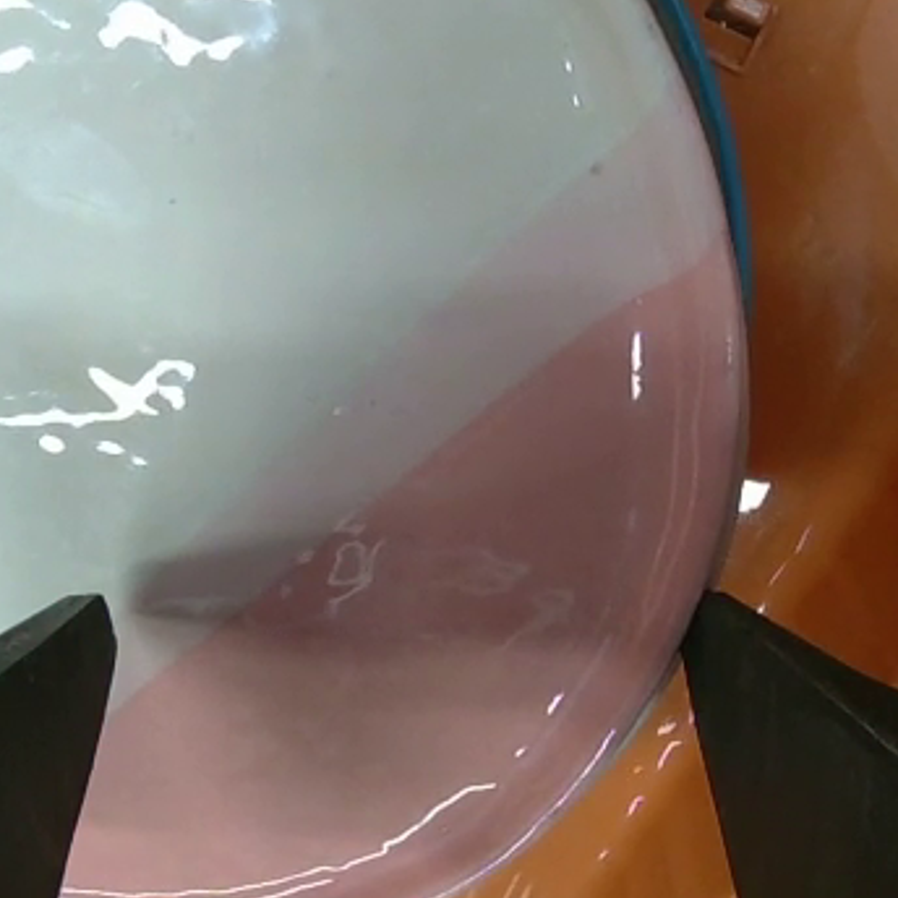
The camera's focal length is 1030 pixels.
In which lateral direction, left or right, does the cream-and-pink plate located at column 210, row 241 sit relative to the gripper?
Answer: left
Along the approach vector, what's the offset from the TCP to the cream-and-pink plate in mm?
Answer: 25 mm
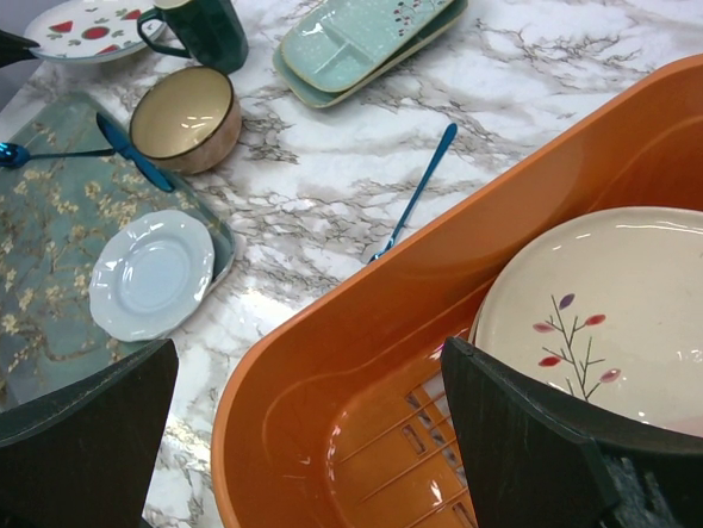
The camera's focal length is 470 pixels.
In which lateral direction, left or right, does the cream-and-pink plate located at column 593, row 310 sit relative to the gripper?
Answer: right
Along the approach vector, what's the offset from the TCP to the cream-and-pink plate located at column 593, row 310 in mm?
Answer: 100 mm
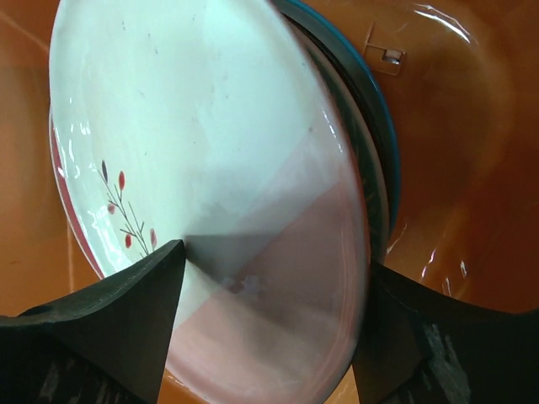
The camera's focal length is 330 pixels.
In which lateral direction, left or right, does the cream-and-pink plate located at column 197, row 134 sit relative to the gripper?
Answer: left
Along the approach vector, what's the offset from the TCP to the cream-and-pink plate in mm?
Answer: 16 mm
